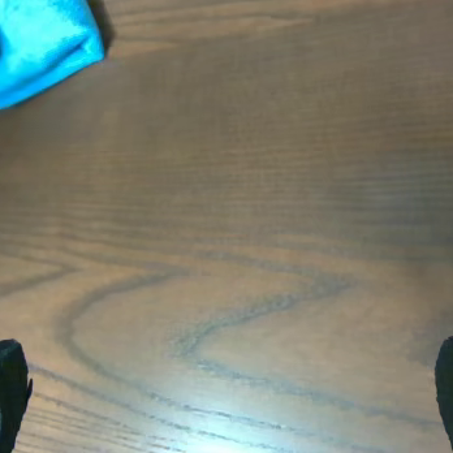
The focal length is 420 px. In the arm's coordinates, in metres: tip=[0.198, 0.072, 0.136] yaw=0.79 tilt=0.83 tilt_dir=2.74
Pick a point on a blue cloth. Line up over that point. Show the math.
Blue cloth: pixel (51, 38)
Spot straight below the gripper: (330, 365)
Error right in the image ≈ -0.203 m
Error up in the image ≈ 0.253 m
Image right, in the arm's axes = (cos(yaw), sin(yaw)) = (cos(0.79), sin(0.79)) = (0.704, 0.710)
Image up, in the arm's axes = (-sin(yaw), cos(yaw)) = (-0.710, 0.704)
Move = error right × image right + error up × image up = -0.203 × (0.704, 0.710) + 0.253 × (-0.710, 0.704) = (-0.323, 0.034) m
Goal = tip + move = (0.198, 0.072) + (-0.323, 0.034) = (-0.125, 0.106) m
Length of the move = √((-0.323)² + 0.034²) = 0.325 m
Lined up before moving (within 0.02 m)? 0.325 ≥ 0.02, so no
